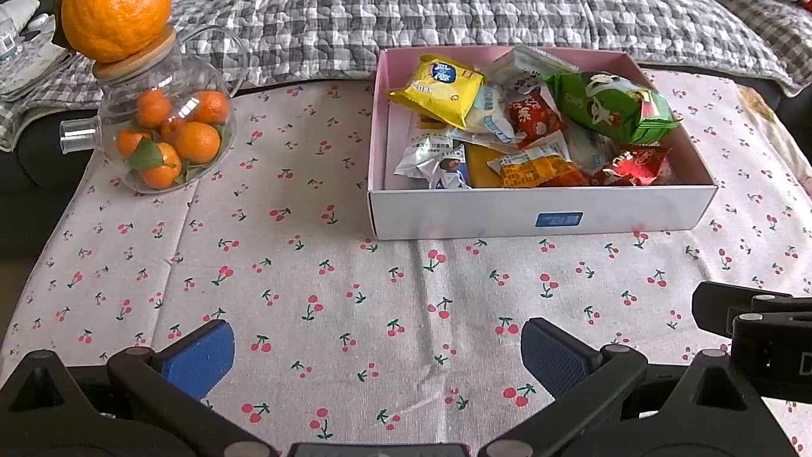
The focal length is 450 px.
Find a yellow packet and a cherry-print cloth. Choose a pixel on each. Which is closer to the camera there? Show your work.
Yellow packet: at (442, 88), depth ≈ 33.2 cm
Cherry-print cloth: at (362, 340), depth ≈ 26.2 cm
Compare the depths: 26.2 < 33.2
Closer: cherry-print cloth
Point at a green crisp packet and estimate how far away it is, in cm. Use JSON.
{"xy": [625, 110], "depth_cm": 26.7}
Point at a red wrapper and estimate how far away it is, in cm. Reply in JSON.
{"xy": [638, 167], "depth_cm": 27.3}
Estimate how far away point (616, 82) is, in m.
0.285
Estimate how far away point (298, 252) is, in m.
0.313
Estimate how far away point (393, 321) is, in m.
0.268
